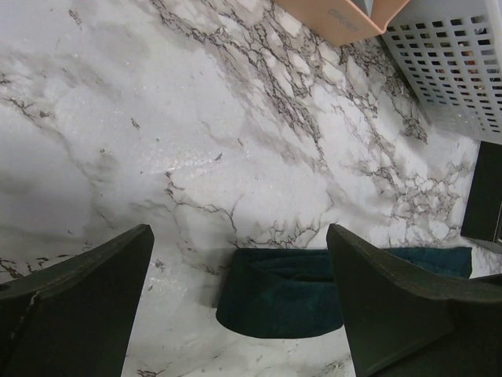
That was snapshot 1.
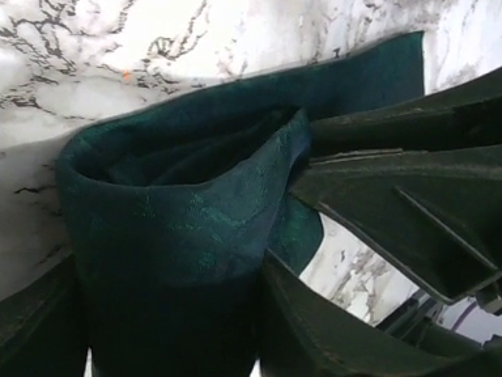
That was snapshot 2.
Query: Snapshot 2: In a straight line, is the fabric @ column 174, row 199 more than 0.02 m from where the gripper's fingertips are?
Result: Yes
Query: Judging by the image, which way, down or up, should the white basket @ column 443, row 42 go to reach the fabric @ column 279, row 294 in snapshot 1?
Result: down
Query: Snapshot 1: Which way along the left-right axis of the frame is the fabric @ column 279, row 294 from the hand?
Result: right
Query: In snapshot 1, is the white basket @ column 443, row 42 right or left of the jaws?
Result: right
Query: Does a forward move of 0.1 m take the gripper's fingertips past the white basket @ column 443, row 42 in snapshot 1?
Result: No
